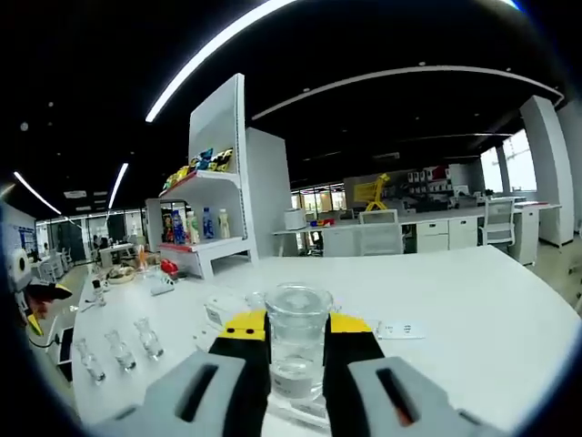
### Report the depth value at the point at (407, 267). Round it.
67 centimetres.

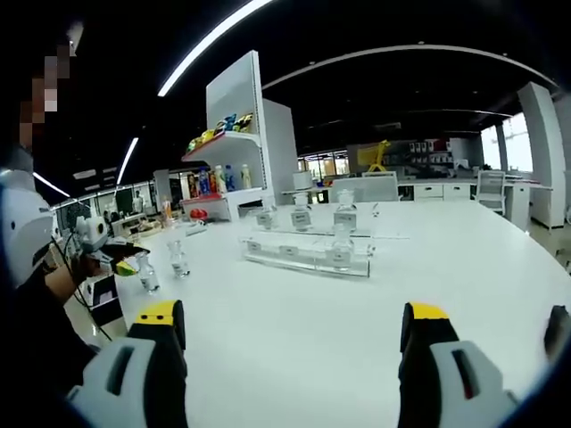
### Report the depth value at the point at (416, 168). Round it.
423 centimetres.

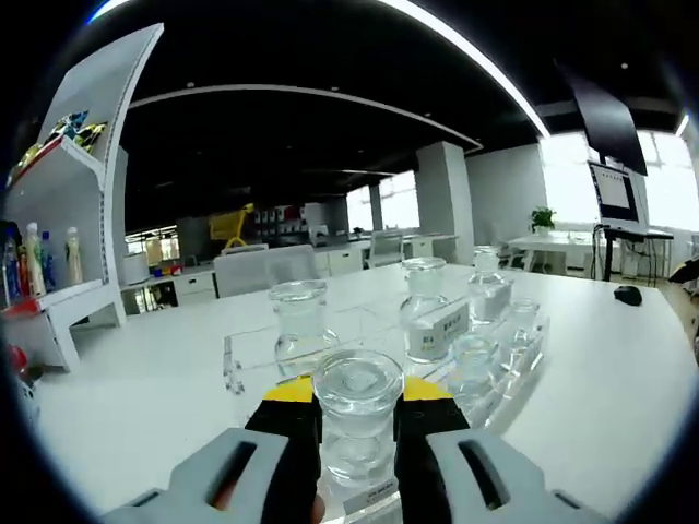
### Report the depth value at the point at (451, 217). Round it.
393 centimetres.

